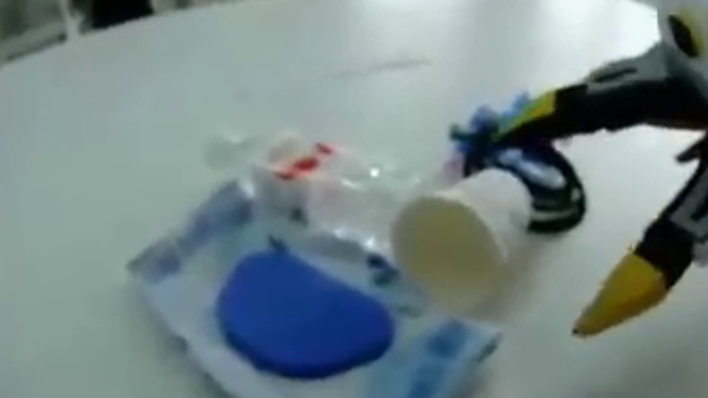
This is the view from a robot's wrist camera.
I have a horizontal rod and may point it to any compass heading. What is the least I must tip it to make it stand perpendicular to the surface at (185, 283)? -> Around 87°.
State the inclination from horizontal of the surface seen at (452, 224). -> Around 77°.
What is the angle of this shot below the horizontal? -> Around 37°.
